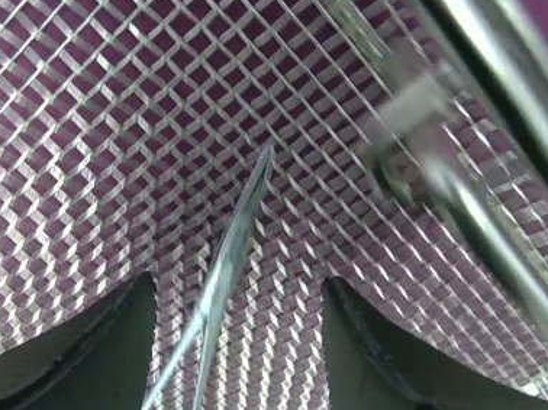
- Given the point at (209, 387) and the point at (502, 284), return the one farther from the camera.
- The point at (209, 387) is further away.
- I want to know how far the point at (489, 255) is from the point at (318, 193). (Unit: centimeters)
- Around 5.1cm, point to point.
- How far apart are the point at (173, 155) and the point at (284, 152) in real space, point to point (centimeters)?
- Somewhere around 2.6cm.
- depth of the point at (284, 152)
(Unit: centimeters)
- 13.2cm, roughly.
